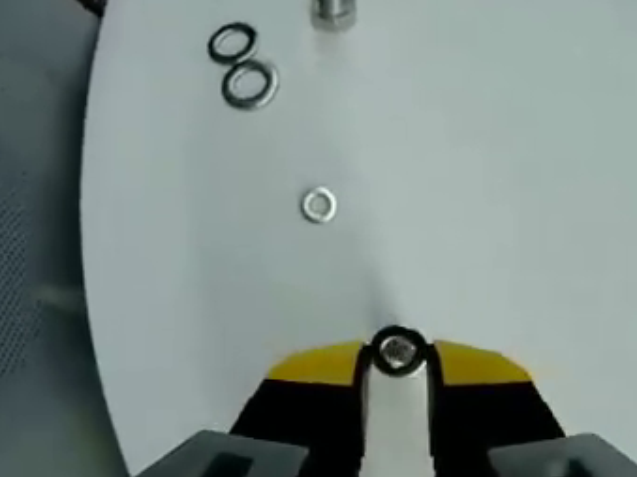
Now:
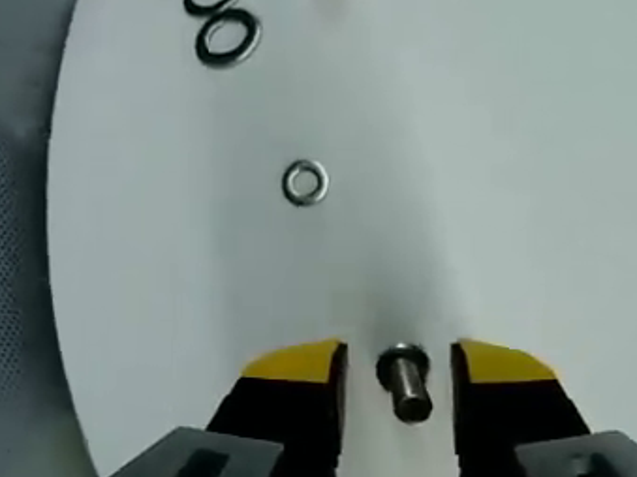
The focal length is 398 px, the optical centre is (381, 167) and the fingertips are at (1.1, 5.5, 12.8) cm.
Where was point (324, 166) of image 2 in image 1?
[333, 192]
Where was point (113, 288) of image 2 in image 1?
[148, 296]
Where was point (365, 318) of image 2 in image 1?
[367, 318]
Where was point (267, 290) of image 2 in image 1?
[287, 294]
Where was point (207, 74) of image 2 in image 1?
[231, 114]
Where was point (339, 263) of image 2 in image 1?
[345, 271]
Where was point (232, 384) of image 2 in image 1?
[256, 386]
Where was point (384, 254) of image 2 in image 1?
[381, 264]
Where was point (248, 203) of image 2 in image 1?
[267, 223]
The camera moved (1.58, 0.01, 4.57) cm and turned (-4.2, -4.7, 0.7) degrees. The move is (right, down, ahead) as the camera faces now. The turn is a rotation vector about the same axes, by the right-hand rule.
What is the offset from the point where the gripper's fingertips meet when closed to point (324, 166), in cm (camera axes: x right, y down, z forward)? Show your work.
Same point in image 1: (333, 192)
Lens distortion: small
With the camera's turn undone = (333, 192) rotated by (4.2, 4.7, -0.7) degrees = (366, 163)
Disparity in x = 366 − 324 = 42 px
Pixels from centre = 366 − 381 = -15 px
Depth = (focal length × move right − pixels from centre × move ahead) / disparity = (398 × 1.58 − (-15) × 4.57) / 42 = (628.84 − (-68.55)) / 42 = 697.39 / 42 = 16.6 cm
Right of the camera = (x − centre x) × depth / focal length = (324 − 381) × 16.6 / 398 = -2.4 cm
Down from the camera = (y − centre y) × depth / focal length = (166 − 167) × 16.6 / 398 = 0.0 cm
From the fingertips = (right, down, depth) − fingertips = (-2.4, 0.0, 16.6) − (1.1, 5.5, 12.8) = (-3.5, -5.5, 3.8) cm
If I closed now, would that point be between the fingertips? no
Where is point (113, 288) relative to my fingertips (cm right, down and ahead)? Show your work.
Same point in image 1: (148, 296)
Lens distortion: too large to triangulate
Depth ≈ 15.1 cm
Right of the camera ≈ -12.8 cm
Down from the camera ≈ 5.8 cm
From the fingertips = (right, down, depth) − fingertips = (-12.8, 5.8, 15.1) − (1.1, 5.5, 12.8) = (-13.9, 0.3, 2.3) cm
If I closed now, would that point be between the fingertips? no
